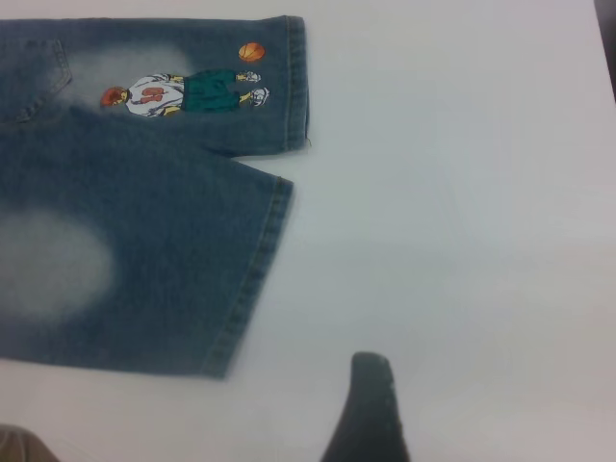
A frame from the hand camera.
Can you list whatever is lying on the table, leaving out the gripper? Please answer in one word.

Shorts

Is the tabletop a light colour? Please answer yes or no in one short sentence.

Yes, the tabletop is a pale whitish colour.

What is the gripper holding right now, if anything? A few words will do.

Nothing at all

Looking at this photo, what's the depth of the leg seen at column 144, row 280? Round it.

19 inches

